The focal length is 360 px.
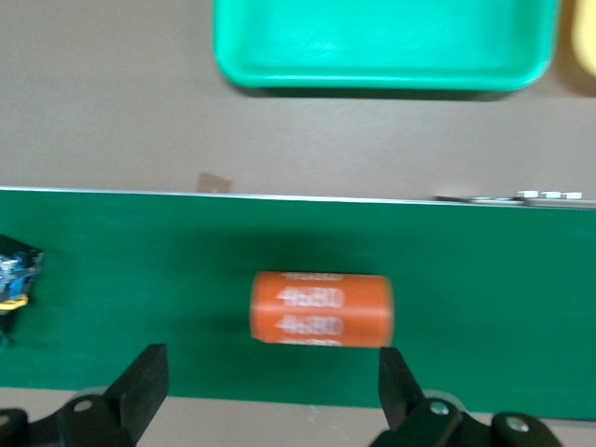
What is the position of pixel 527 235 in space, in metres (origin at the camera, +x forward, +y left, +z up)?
(0.236, -0.150, -0.007)

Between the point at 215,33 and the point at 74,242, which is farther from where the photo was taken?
the point at 215,33

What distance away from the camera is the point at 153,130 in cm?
30.9

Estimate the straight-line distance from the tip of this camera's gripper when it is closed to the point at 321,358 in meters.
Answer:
0.099

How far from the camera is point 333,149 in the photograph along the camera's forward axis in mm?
303

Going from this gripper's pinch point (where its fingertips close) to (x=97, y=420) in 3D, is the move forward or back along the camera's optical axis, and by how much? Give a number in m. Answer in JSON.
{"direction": "back", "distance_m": 0.065}

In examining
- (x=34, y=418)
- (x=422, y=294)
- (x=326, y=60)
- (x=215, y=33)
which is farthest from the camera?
(x=34, y=418)

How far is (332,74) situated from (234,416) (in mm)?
317

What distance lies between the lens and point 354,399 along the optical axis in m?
0.255

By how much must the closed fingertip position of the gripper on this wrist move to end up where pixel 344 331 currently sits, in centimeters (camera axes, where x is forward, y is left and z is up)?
(3.2, -3.5, 0.2)

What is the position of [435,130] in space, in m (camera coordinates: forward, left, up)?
(0.297, -0.112, 0.078)

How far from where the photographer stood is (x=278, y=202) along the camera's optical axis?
0.241 metres

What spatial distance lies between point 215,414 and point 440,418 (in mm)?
298

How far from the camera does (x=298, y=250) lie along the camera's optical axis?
0.244 metres

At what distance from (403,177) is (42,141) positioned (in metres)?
0.316

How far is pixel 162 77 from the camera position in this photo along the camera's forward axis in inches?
11.90

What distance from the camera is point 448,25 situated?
28.5 centimetres

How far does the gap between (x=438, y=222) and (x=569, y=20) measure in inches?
7.97

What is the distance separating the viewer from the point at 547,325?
0.244 m

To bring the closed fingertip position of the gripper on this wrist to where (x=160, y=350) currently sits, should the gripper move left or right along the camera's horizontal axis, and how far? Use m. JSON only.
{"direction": "left", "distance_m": 0.045}

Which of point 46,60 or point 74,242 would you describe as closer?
point 74,242

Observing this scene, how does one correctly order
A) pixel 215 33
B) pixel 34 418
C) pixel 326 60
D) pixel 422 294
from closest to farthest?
1. pixel 422 294
2. pixel 215 33
3. pixel 326 60
4. pixel 34 418

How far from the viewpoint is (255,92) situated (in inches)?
11.82

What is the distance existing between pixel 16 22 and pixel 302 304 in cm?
33.8

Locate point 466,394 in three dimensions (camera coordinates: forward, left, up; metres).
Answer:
(0.251, -0.117, -0.119)

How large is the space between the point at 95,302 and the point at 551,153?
37.4cm
